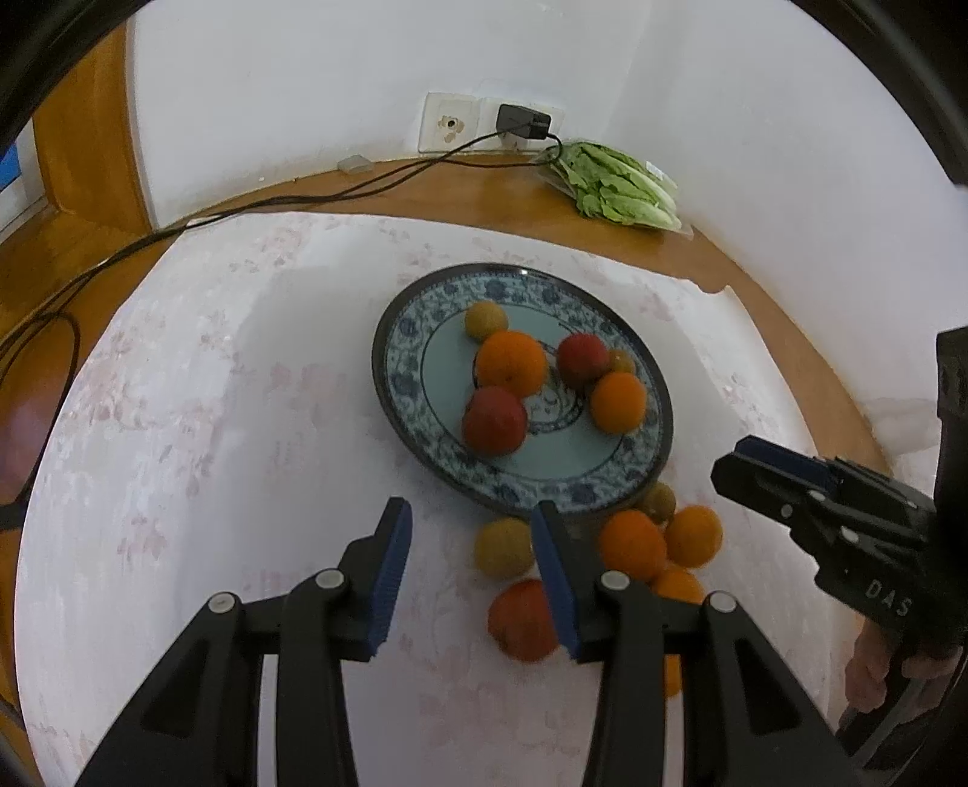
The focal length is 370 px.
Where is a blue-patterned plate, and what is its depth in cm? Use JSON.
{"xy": [590, 471], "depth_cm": 18.3}
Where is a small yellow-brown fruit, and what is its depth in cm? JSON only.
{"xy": [502, 545], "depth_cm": 13.8}
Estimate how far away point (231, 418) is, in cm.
16.1
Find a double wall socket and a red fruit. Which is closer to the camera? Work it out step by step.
Double wall socket: at (455, 118), depth ≈ 37.3 cm
Red fruit: at (495, 416), depth ≈ 15.8 cm
Depths: 15.8 < 37.3
Closer: red fruit
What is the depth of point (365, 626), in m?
0.068
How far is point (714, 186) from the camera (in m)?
0.456
